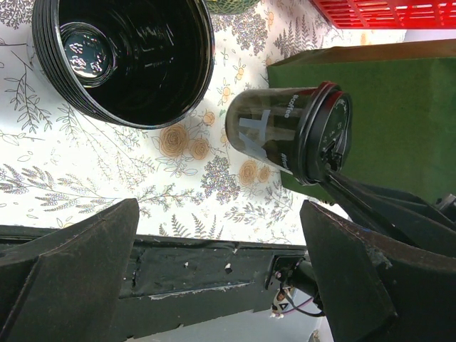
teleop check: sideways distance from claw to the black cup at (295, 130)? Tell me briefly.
About 57 millimetres to the right.
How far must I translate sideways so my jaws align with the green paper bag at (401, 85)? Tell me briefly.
Looks like 185 millimetres to the right.
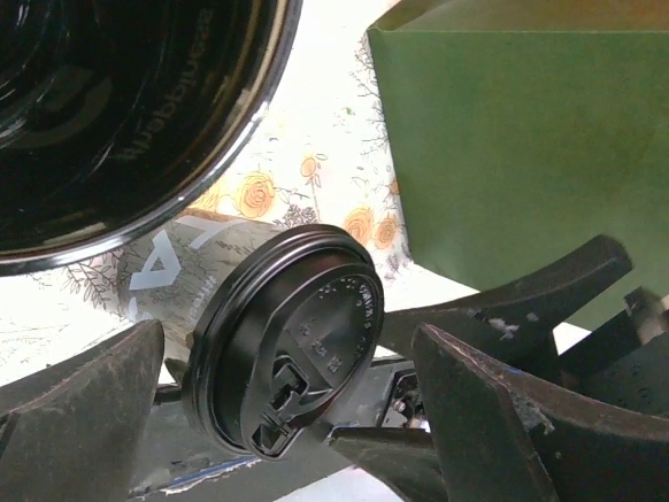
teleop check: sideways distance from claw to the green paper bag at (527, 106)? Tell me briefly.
About 125 millimetres to the right.
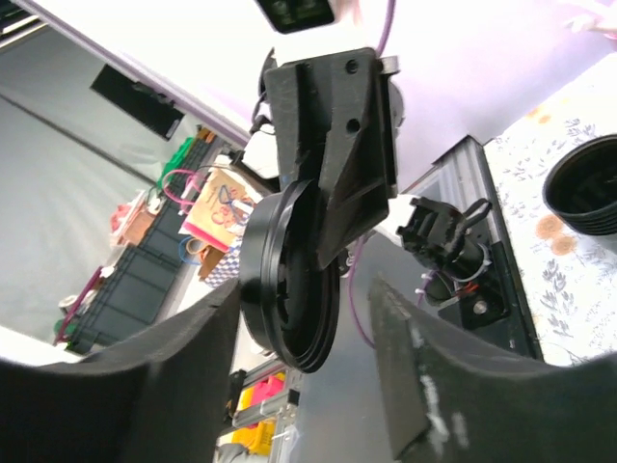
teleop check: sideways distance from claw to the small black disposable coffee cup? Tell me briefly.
About 282 millimetres to the right.
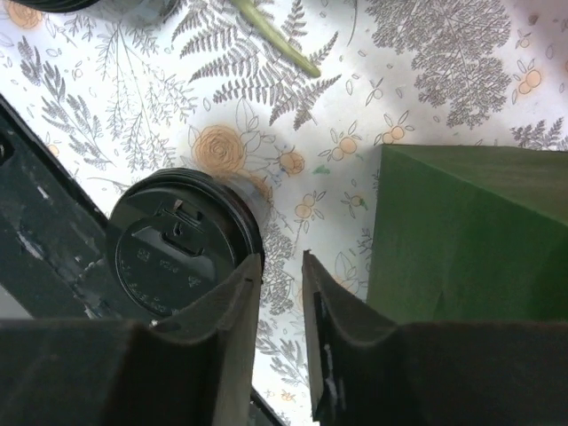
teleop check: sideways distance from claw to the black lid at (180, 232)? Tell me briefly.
About 51 millimetres to the left.
